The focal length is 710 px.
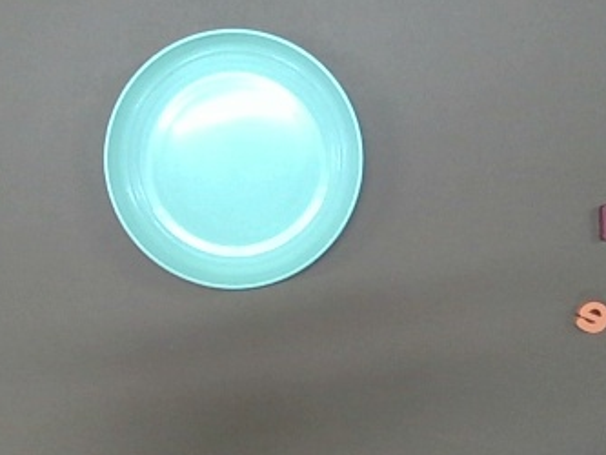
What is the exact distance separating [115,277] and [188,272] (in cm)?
6.5

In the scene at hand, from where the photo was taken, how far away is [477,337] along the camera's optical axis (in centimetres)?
58.4

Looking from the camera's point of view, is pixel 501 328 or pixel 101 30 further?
pixel 501 328

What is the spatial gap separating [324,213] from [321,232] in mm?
15

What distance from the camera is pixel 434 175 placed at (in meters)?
0.570

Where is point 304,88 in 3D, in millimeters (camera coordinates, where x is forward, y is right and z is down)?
(548, 1, -108)

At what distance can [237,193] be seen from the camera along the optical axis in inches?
21.90

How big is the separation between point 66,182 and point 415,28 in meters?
0.302

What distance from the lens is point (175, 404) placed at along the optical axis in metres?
0.576

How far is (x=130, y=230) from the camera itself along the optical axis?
0.536 m

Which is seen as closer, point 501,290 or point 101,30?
point 101,30

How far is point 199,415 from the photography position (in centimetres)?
57.8

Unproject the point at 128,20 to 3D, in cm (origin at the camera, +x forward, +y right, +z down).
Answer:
(54.6, -13.8, -16.2)

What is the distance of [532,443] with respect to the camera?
23.43 inches

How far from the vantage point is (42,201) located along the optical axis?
555 millimetres

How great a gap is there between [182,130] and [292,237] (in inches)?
4.73

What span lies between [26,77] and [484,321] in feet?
1.368

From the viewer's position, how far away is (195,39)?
1.724 ft

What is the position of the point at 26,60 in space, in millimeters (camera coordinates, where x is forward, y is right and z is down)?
(544, -220, -132)
